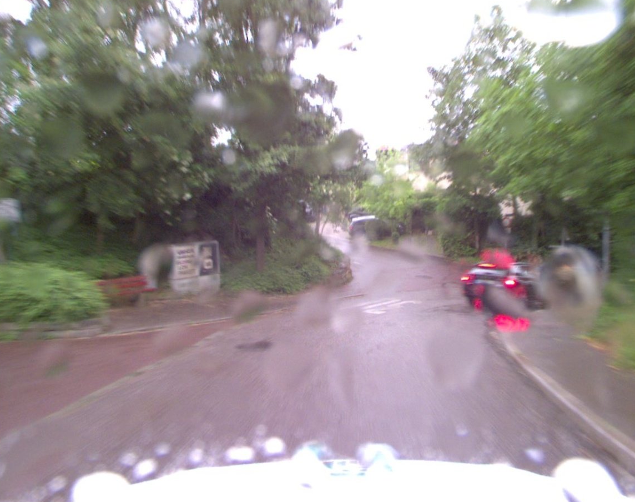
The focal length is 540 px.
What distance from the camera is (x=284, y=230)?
23179 mm

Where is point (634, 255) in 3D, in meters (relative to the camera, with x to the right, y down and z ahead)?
(5.94, 0.08, 9.83)

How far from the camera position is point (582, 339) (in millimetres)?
8573

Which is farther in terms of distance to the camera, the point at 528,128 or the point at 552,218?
the point at 552,218

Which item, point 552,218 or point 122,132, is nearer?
point 122,132

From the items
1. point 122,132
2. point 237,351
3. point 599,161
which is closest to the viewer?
point 599,161

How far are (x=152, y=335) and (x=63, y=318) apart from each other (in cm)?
172

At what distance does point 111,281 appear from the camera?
1401cm

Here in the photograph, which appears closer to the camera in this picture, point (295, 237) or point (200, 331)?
point (200, 331)

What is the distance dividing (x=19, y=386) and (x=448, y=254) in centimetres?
2816

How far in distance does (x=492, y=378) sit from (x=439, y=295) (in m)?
13.0

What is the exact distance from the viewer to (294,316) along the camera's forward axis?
13.4 metres

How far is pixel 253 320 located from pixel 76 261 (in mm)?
5548

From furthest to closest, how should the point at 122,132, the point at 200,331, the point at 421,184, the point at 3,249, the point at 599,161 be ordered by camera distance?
the point at 421,184 → the point at 3,249 → the point at 122,132 → the point at 200,331 → the point at 599,161

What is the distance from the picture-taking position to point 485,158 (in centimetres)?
1018

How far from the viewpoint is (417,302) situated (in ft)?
55.6

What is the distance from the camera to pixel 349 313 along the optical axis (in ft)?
45.4

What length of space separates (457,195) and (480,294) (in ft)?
48.3

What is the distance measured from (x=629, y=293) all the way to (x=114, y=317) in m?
10.7

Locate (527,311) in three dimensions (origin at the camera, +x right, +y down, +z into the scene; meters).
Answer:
(6.31, 1.79, 15.91)

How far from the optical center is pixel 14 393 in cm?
642

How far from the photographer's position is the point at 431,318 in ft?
43.0

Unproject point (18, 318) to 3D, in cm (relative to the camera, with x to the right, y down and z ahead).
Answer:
(-593, 133, 1097)
